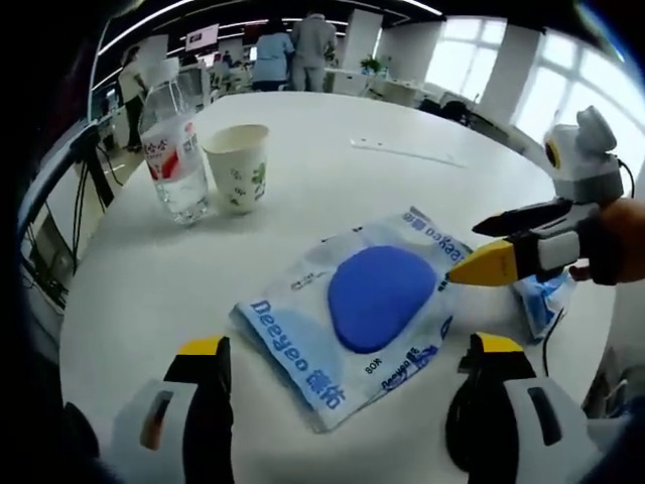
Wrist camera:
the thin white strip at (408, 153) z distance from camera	396 mm
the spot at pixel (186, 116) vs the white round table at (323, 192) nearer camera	the spot at pixel (186, 116)
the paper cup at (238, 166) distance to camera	165 mm
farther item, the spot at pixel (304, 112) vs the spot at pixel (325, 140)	the spot at pixel (304, 112)
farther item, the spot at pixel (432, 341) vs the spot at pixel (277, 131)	the spot at pixel (277, 131)
